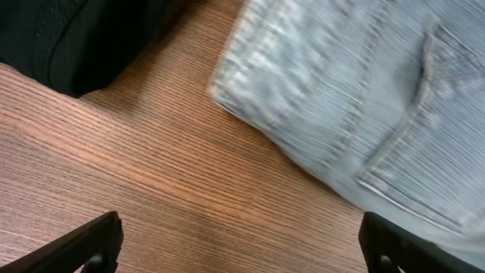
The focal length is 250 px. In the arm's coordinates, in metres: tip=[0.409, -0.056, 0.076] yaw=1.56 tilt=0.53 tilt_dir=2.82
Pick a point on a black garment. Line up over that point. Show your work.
Black garment: pixel (73, 41)
Spot straight below the gripper: (220, 187)
Gap right in the picture ≈ -0.078 m
Gap up in the picture ≈ 0.080 m
Picture right, in the arm's axes = (cos(yaw), sin(yaw)) = (cos(1.56), sin(1.56)) = (0.011, 1.000)
Picture up, in the arm's axes = (-sin(yaw), cos(yaw)) = (-1.000, 0.011)
Move = gap right × picture right + gap up × picture up = -0.078 × (0.011, 1.000) + 0.080 × (-1.000, 0.011) = (-0.081, -0.077) m
Goal = tip + move = (0.409, -0.056) + (-0.081, -0.077) = (0.328, -0.133) m
Distance to move = √((-0.081)² + (-0.077)²) = 0.112 m
Already lined up (within 0.02 m)? 0.112 ≥ 0.02, so no
